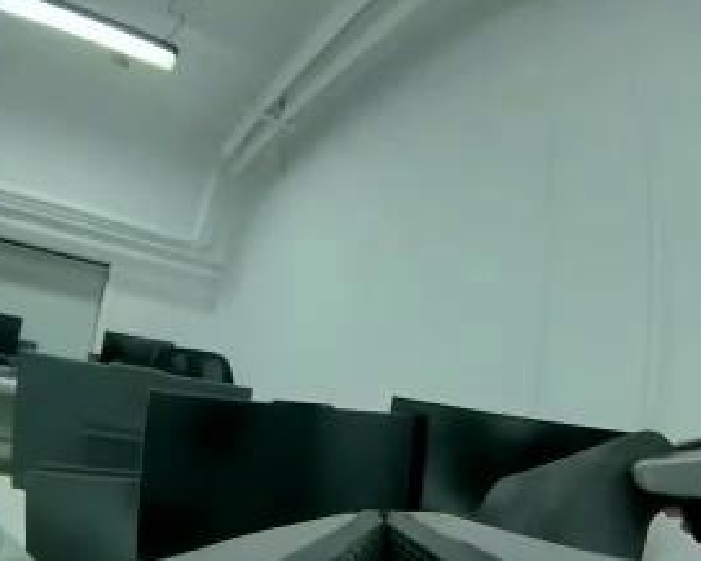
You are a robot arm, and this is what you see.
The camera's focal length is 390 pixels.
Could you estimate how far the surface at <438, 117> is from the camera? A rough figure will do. 165 centimetres or so.
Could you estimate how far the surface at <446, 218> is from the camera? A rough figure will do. 144 centimetres or so.
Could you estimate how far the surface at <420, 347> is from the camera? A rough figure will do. 136 centimetres or so.
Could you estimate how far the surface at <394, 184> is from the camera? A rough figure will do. 180 centimetres or so.
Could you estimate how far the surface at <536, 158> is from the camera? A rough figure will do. 115 centimetres or so.
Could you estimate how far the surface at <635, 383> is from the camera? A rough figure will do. 73 centimetres or so.
